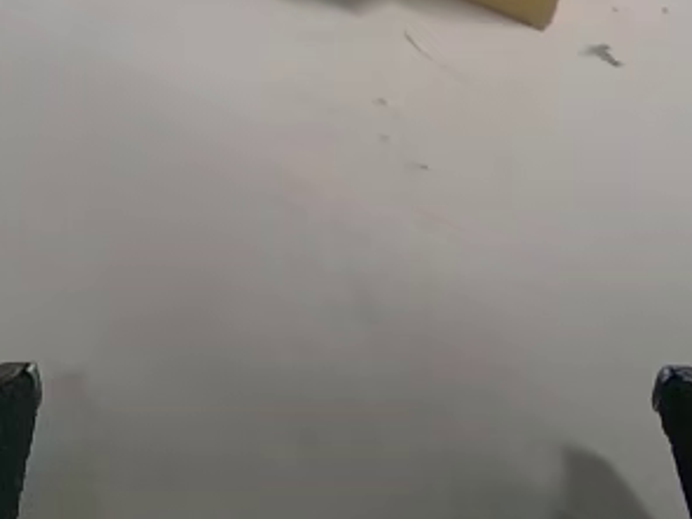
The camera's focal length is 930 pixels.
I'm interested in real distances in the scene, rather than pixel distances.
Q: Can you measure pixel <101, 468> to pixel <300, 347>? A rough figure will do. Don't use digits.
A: three centimetres
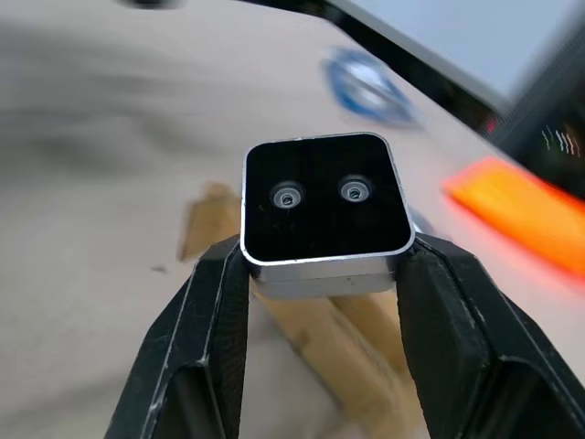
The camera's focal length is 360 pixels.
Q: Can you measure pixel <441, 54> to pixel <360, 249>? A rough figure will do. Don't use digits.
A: ninety-three centimetres
